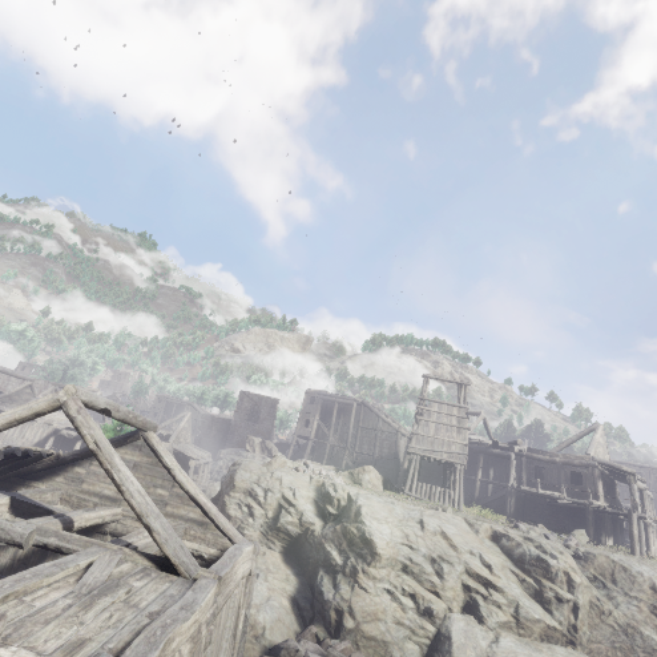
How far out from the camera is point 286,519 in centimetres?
2215

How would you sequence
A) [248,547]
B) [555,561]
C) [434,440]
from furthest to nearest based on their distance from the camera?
[434,440] → [555,561] → [248,547]

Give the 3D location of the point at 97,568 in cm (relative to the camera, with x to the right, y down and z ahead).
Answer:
(-437, 454, 783)

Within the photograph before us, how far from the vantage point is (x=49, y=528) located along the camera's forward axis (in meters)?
9.51

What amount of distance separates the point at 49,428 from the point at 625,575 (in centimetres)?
4107

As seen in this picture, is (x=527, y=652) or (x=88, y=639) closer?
(x=88, y=639)

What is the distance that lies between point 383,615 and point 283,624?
4.13 meters

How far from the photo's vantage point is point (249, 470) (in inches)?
975

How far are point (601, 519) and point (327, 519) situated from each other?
20270mm

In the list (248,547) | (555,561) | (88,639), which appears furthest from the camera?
(555,561)

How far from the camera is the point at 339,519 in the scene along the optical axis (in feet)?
71.3

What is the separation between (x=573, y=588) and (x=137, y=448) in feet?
65.7

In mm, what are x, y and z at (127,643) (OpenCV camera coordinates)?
(-2839, 4410, 5884)

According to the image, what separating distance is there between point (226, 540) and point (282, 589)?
8.64m

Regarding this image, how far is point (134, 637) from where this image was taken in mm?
6084

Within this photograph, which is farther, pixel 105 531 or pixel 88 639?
pixel 105 531

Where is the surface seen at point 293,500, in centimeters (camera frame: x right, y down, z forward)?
(-200, 920, 2272)

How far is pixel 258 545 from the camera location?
48.5 ft

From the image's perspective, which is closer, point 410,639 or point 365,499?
point 410,639

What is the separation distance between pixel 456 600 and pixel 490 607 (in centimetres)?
136

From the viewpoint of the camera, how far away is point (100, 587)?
23.4 ft

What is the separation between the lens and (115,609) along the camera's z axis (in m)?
6.70

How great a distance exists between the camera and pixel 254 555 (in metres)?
13.5
